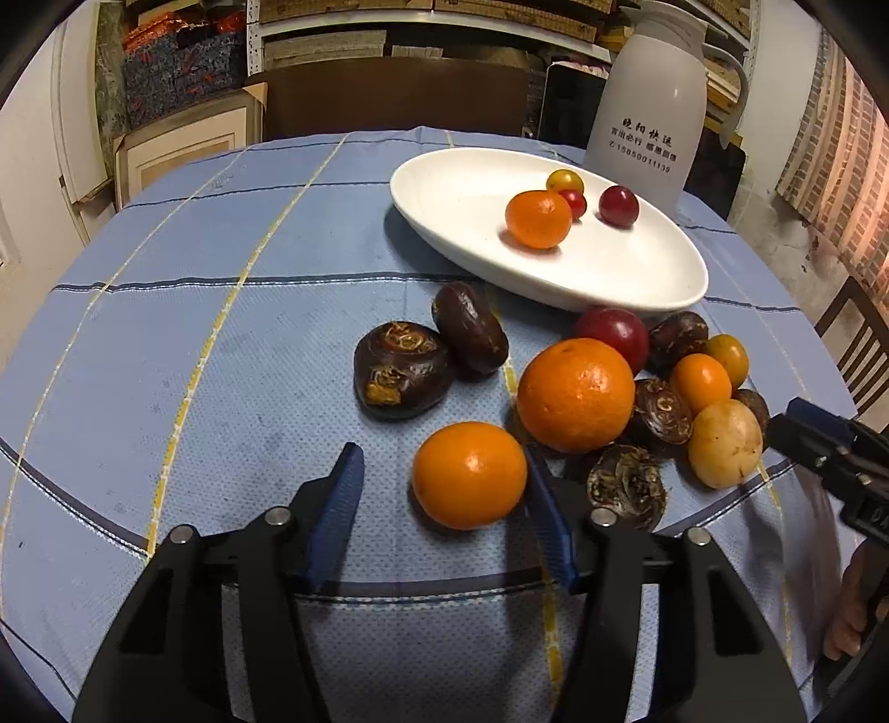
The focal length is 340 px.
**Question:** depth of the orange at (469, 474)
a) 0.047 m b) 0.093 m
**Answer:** b) 0.093 m

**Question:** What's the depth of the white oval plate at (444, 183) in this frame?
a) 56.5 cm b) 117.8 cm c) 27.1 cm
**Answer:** c) 27.1 cm

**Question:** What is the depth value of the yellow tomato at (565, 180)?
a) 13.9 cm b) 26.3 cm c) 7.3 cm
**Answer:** b) 26.3 cm

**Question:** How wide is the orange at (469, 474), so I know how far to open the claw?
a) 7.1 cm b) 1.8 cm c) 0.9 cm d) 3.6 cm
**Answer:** d) 3.6 cm

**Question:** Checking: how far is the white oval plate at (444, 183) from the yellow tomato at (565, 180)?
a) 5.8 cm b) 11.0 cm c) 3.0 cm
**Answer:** b) 11.0 cm

